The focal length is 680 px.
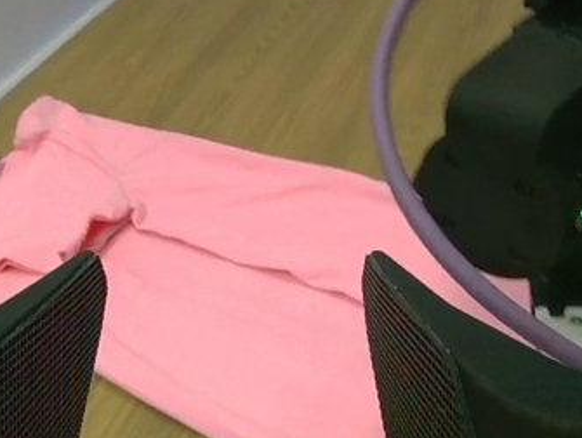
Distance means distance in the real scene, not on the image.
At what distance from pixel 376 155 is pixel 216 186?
0.461 ft

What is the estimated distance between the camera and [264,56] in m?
0.735

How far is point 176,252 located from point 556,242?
14.82 inches

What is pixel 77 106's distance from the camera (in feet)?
2.471

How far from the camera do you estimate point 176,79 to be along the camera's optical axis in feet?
2.446

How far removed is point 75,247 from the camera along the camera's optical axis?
1.815ft

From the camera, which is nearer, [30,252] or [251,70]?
[30,252]

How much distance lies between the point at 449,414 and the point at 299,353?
375mm

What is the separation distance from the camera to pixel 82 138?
68.7 centimetres

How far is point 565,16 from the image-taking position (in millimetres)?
252

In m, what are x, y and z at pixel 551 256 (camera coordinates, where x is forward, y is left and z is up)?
(0.220, -0.082, -0.012)

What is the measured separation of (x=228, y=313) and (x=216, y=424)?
0.086m

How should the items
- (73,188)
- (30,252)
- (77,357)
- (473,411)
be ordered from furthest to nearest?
(73,188) > (30,252) > (77,357) > (473,411)

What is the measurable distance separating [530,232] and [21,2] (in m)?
0.810

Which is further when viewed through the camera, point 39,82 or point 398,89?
point 39,82

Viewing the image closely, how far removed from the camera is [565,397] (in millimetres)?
73

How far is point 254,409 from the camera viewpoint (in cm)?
43.6

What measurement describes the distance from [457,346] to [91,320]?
0.079m

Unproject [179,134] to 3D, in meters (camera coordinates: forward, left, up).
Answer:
(0.663, 0.110, 0.083)

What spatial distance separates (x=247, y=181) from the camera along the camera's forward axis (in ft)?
1.935

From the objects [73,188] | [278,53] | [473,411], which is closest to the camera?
[473,411]

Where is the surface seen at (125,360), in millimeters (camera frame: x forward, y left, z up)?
(486, 118, -101)

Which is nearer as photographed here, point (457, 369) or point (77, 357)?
point (457, 369)
